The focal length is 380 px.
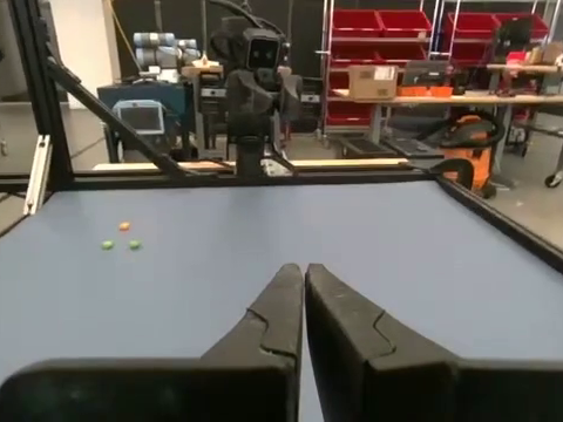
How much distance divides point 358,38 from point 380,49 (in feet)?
0.93

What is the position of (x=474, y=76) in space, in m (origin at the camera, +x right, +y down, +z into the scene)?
(1.936, -1.350, 3.869)

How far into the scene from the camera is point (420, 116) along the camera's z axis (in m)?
3.46

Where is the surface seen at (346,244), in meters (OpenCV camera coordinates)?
(0.087, 0.045, 0.516)

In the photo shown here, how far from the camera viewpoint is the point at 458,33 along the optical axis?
420.9 cm

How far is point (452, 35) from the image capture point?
4.19 m

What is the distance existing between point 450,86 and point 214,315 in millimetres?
3427

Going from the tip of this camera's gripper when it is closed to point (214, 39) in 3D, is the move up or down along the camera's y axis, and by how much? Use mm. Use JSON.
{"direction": "up", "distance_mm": 274}

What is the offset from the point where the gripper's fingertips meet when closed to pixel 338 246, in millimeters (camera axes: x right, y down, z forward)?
(69, 29, 403)

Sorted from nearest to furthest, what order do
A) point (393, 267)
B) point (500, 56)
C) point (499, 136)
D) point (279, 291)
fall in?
point (279, 291)
point (393, 267)
point (499, 136)
point (500, 56)

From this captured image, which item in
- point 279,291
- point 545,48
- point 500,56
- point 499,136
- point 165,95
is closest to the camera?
point 279,291

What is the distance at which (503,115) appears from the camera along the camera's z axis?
10.234 feet

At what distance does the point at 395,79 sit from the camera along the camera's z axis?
9.263 ft

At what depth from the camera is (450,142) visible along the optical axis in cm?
289.1

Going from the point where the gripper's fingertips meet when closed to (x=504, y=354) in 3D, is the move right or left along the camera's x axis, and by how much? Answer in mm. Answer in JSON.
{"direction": "right", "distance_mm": 187}

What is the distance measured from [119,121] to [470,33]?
4619 mm

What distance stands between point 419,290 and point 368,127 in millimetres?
3419

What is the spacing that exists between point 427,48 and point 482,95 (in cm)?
145.2

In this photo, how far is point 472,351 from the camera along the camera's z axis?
0.34 metres

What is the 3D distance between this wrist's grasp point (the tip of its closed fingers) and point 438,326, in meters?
0.31

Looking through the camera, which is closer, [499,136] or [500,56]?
[499,136]

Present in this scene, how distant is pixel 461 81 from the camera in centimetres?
336.4

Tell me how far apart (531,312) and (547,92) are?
3686 mm

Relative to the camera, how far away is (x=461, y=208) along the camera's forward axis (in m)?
0.64

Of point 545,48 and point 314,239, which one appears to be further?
point 545,48

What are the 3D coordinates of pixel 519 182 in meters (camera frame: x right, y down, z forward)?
(2.069, -0.250, 3.365)

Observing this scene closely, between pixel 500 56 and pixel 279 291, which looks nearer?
pixel 279 291
